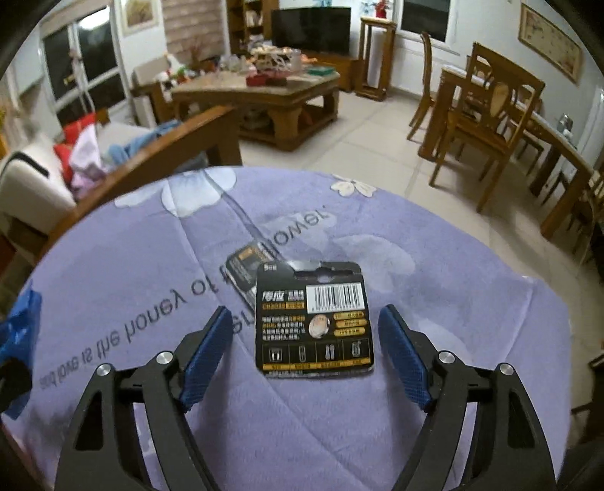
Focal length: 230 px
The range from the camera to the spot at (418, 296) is 12.5 centimetres.
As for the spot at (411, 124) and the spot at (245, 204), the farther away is the spot at (411, 124).
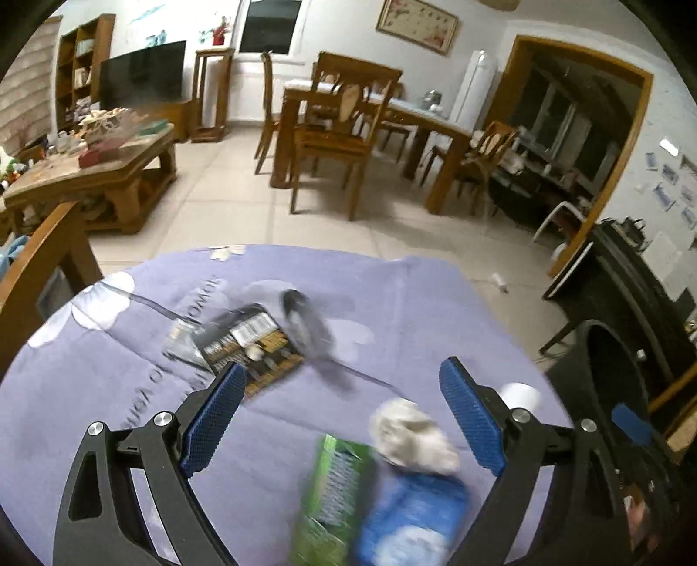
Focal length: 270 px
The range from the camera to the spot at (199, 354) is 16.7 centimetres.
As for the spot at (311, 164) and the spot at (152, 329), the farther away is the spot at (311, 164).
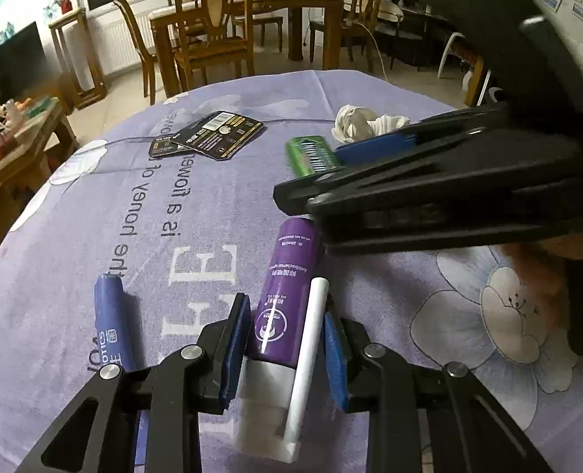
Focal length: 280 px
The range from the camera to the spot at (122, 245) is 15.0 centimetres.
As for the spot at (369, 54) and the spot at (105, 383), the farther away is the spot at (369, 54).
